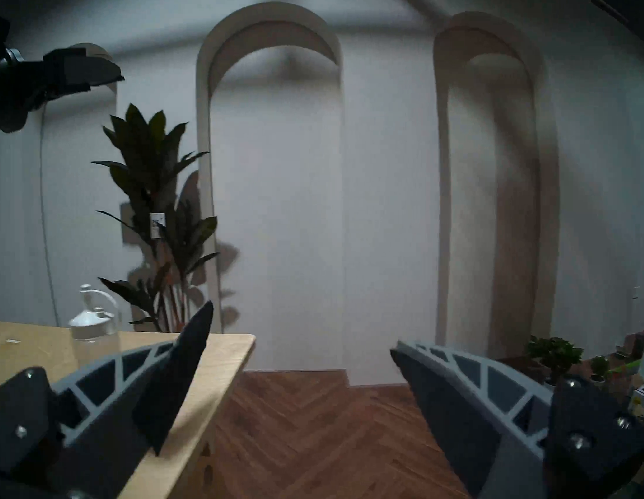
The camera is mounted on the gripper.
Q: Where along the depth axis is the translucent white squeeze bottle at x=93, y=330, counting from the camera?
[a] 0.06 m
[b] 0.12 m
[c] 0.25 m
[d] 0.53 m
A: c
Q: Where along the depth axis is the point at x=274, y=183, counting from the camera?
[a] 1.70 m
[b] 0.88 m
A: a
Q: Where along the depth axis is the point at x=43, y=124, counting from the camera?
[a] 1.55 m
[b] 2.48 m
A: a
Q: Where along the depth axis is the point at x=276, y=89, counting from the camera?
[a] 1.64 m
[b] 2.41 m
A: a
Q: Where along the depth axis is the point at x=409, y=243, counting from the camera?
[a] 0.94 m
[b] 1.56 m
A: b
